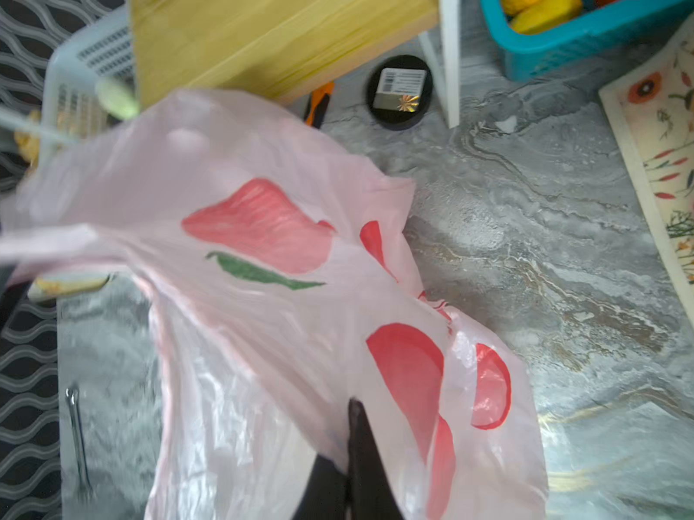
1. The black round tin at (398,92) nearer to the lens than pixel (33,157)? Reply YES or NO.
YES
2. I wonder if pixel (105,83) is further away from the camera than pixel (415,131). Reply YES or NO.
YES
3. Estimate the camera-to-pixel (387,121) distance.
0.349 metres
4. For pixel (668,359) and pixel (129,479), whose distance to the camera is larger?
pixel (129,479)
